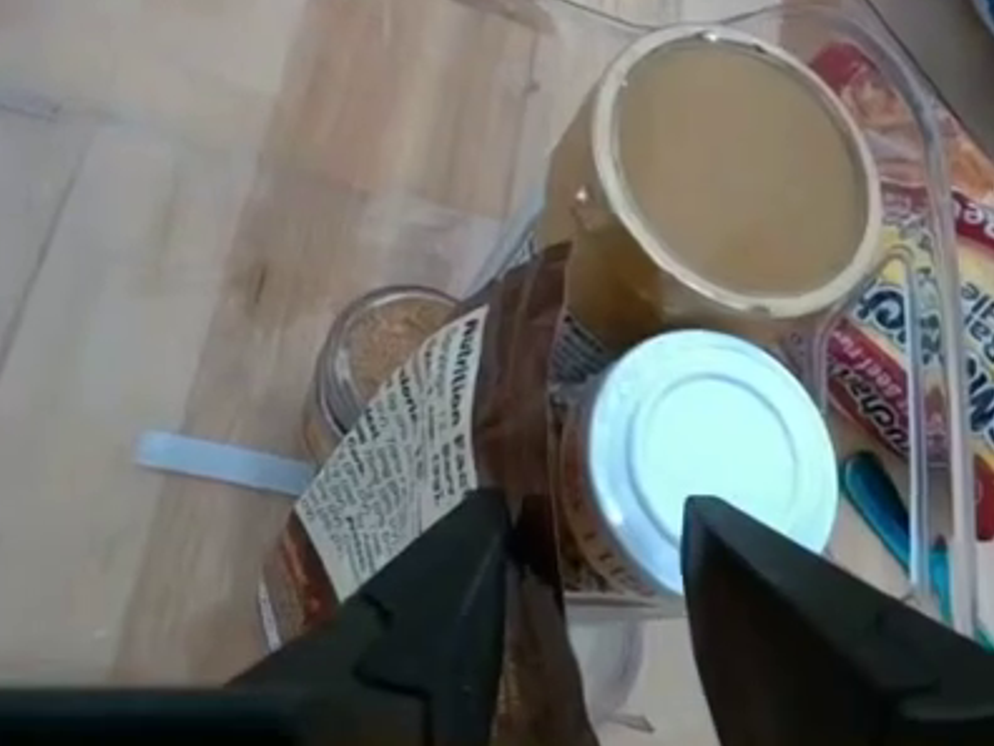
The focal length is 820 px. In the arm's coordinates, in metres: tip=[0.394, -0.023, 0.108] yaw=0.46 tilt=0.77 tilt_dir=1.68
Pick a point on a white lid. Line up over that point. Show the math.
White lid: at (711, 455)
Spot straight below the gripper: (553, 546)
Offset right in the picture ≈ 0.024 m
Offset up in the picture ≈ 0.014 m
Picture right, in the arm's axes = (cos(yaw), sin(yaw)) = (cos(0.46), sin(0.46)) = (0.896, 0.444)
Picture up, in the arm's axes = (-sin(yaw), cos(yaw)) = (-0.444, 0.896)
Move = offset right · picture right + offset up · picture up = 0.024 · (0.896, 0.444) + 0.014 · (-0.444, 0.896) = (0.015, 0.023) m
Goal = tip + move = (0.394, -0.023) + (0.015, 0.023) = (0.409, 0.000) m
Distance to move = √(0.015² + 0.023²) = 0.027 m
Lined up to begin with (within 0.02 m)? 0.027 ≥ 0.02, so no
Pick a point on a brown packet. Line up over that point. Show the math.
Brown packet: at (518, 410)
Spot straight below the gripper: (553, 546)
Offset right in the picture ≈ -0.009 m
Offset up in the picture ≈ 0.017 m
Picture right, in the arm's axes = (cos(yaw), sin(yaw)) = (cos(0.46), sin(0.46)) = (0.896, 0.444)
Picture up, in the arm's axes = (-sin(yaw), cos(yaw)) = (-0.444, 0.896)
Move = offset right · picture right + offset up · picture up = -0.009 · (0.896, 0.444) + 0.017 · (-0.444, 0.896) = (-0.016, 0.011) m
Goal = tip + move = (0.394, -0.023) + (-0.016, 0.011) = (0.378, -0.012) m
Distance to move = √((-0.016)² + 0.011²) = 0.019 m
Lined up to begin with (within 0.02 m)? 0.019 < 0.02, so yes
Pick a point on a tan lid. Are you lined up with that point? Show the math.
Tan lid: at (719, 164)
Spot straight below the gripper: (553, 546)
Offset right in the picture ≈ 0.027 m
Offset up in the picture ≈ 0.067 m
Picture right, in the arm's axes = (cos(yaw), sin(yaw)) = (cos(0.46), sin(0.46)) = (0.896, 0.444)
Picture up, in the arm's axes = (-sin(yaw), cos(yaw)) = (-0.444, 0.896)
Move = offset right · picture right + offset up · picture up = 0.027 · (0.896, 0.444) + 0.067 · (-0.444, 0.896) = (-0.006, 0.072) m
Goal = tip + move = (0.394, -0.023) + (-0.006, 0.072) = (0.388, 0.049) m
Distance to move = √((-0.006)² + 0.072²) = 0.072 m
Lined up (within 0.02 m)? 0.072 ≥ 0.02, so no
